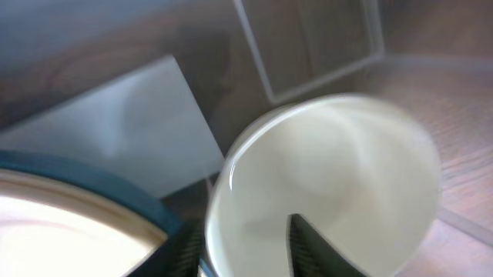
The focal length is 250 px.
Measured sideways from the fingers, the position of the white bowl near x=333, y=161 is 6 cm right.
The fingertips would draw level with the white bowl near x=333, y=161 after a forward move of 7 cm.
